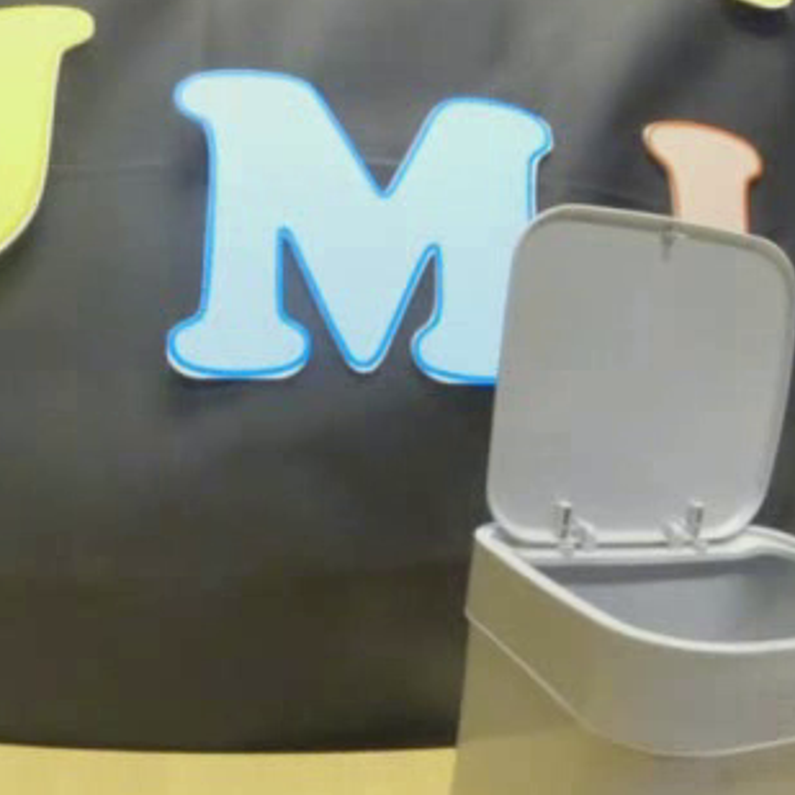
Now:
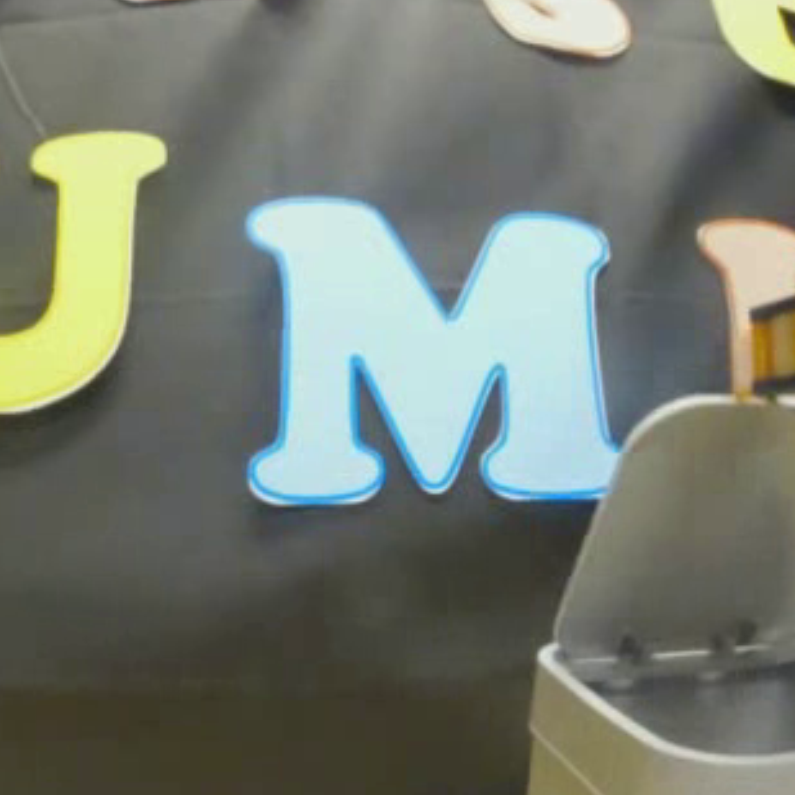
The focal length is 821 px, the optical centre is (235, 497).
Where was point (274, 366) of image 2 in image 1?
[196, 236]
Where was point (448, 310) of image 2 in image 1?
[383, 186]
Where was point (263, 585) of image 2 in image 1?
[179, 464]
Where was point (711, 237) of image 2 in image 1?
[658, 138]
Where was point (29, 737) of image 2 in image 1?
out of view
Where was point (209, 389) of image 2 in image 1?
[128, 260]
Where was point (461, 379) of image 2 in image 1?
[394, 256]
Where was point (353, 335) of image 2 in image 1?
[282, 207]
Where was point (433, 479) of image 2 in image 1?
[361, 357]
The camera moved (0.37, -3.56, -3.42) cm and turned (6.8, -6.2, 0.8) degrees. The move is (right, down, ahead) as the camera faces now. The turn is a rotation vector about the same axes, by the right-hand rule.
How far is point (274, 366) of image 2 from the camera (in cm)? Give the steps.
Match in image 1: (196, 236)
Lens distortion: too large to triangulate
Depth by eye ≈ 77.6 cm
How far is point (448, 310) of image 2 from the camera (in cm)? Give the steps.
Match in image 1: (383, 186)
Lens distortion: too large to triangulate
Depth by eye ≈ 74.6 cm
